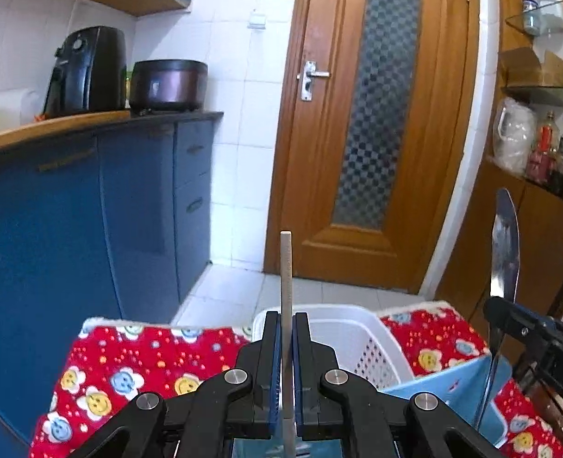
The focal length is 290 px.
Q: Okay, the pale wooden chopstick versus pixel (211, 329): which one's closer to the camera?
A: The pale wooden chopstick.
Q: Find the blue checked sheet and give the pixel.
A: Not in frame.
